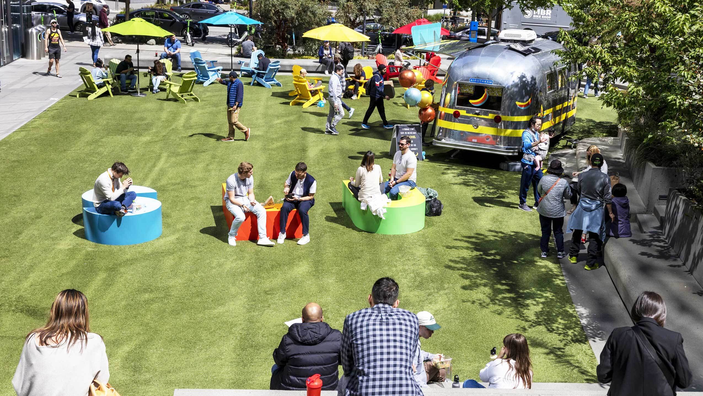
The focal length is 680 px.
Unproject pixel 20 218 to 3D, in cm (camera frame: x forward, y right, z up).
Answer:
(1186, -578, -36)

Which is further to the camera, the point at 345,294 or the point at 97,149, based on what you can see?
the point at 97,149

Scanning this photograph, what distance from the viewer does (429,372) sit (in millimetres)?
6727

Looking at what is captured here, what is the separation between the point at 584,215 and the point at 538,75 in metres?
5.86

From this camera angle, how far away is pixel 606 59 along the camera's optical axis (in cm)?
1162

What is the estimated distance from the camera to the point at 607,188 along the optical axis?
10.2 metres

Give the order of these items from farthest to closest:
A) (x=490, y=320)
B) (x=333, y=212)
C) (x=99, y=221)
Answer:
1. (x=333, y=212)
2. (x=99, y=221)
3. (x=490, y=320)

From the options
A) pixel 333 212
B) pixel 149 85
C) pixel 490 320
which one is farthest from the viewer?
pixel 149 85

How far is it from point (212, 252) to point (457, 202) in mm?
5185

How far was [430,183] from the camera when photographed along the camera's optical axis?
14586 mm

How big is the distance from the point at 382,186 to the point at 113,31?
37.2ft

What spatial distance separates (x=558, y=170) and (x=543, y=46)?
23.4ft

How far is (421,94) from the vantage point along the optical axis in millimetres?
16625

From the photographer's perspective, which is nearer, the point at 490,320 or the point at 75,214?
the point at 490,320

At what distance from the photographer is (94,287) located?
376 inches

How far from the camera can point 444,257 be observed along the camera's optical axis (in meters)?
11.1

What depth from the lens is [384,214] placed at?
1158cm

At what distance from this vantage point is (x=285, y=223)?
11250mm

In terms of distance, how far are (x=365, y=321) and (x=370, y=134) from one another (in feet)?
46.0

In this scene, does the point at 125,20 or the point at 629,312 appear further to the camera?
the point at 125,20

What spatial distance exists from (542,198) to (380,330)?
6.83 meters

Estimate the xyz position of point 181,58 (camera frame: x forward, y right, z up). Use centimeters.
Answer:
(2603, -651, 534)

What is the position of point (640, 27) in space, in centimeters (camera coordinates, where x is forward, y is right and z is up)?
(1113, 474, 279)
